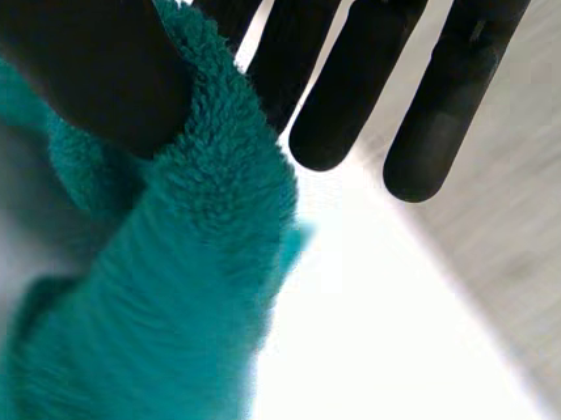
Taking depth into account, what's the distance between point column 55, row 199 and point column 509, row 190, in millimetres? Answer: About 505mm.
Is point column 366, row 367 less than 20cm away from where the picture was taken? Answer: no
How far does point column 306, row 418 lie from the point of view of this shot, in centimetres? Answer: Its depth is about 26.8cm.
